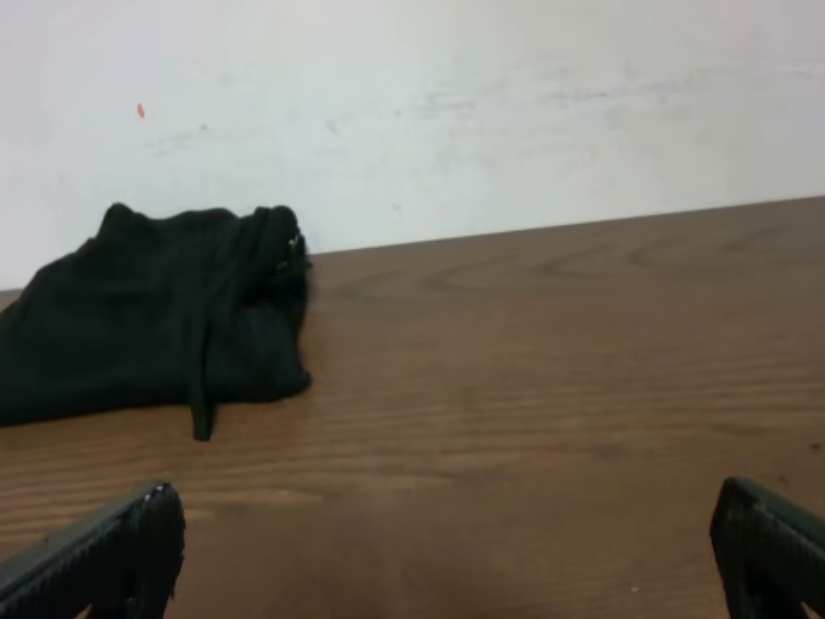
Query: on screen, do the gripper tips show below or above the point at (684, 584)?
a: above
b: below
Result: a
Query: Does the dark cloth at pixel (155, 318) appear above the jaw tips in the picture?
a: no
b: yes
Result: b
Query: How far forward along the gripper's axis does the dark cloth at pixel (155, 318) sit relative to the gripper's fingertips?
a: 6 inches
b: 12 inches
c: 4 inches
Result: b
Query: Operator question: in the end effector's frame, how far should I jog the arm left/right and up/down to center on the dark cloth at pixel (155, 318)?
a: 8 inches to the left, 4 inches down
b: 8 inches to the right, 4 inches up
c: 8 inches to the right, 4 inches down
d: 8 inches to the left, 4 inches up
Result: a
